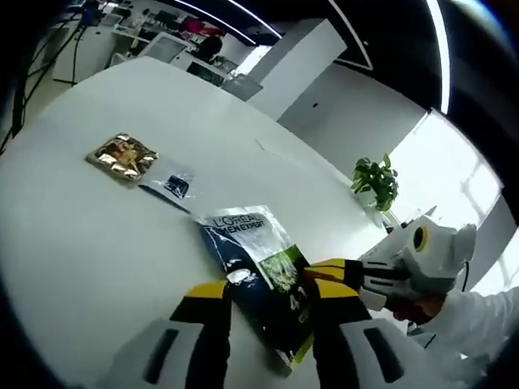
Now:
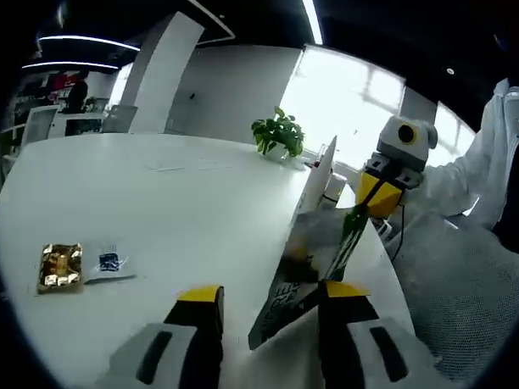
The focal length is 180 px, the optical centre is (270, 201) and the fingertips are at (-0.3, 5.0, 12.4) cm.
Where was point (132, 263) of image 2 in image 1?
[195, 202]
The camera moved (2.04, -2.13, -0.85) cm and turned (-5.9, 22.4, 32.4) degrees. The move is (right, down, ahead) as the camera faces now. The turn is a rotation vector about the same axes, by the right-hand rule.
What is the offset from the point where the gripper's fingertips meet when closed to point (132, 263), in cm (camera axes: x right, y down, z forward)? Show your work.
Same point in image 1: (195, 202)
Lens distortion: too large to triangulate
Depth ≈ 13.0 cm
Right of the camera ≈ -13.5 cm
Down from the camera ≈ 6.2 cm
Offset = (right, down, depth) − fingertips = (-13.5, 6.2, 13.0) − (-0.3, 5.0, 12.4) = (-13.2, 1.2, 0.6) cm
Between the fingers? no
